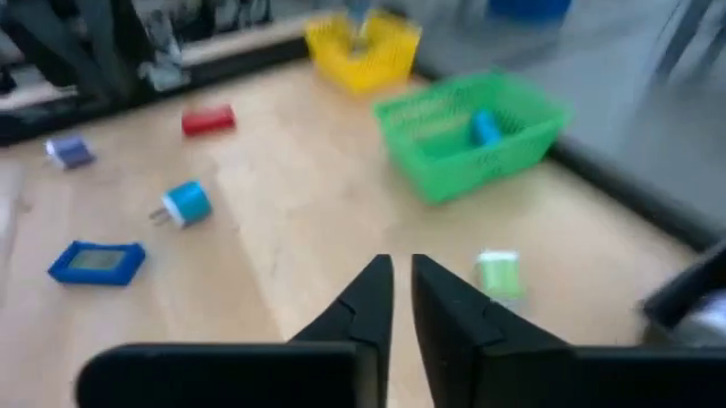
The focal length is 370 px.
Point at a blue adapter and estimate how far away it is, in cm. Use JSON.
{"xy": [182, 204], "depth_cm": 32.6}
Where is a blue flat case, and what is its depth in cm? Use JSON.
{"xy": [98, 263], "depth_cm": 30.0}
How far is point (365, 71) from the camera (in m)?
0.475
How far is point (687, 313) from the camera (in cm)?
22.0
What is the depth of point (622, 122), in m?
1.765
